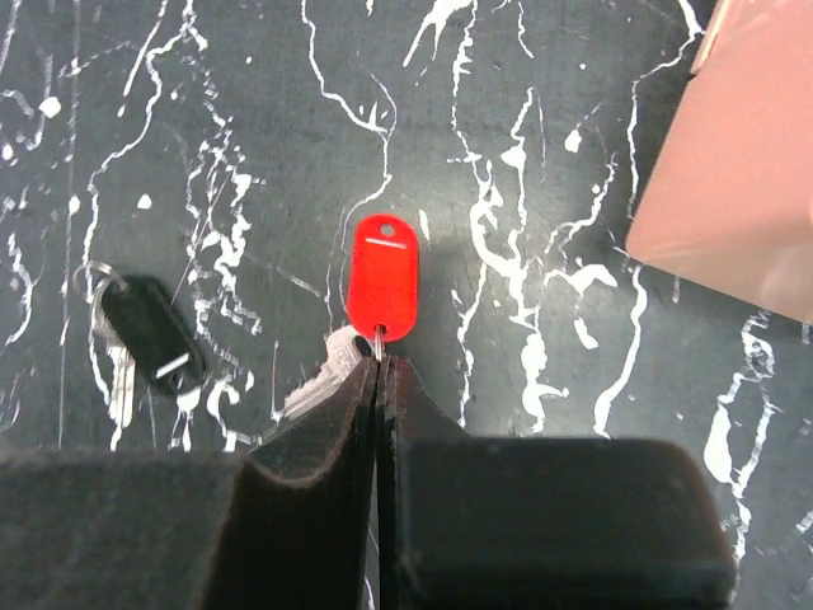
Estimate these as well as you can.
(1) Sweeping the red-headed key @ [381, 290] closer to the black-tagged key @ [153, 337]: fingers go on which side of the red-headed key @ [381, 290], left or right, in the camera view?
Solution: right
(2) If the image is turned a quarter turn clockwise, does the red-headed key @ [381, 290] end up higher or lower than the black-tagged key @ [153, 337]?
Solution: lower
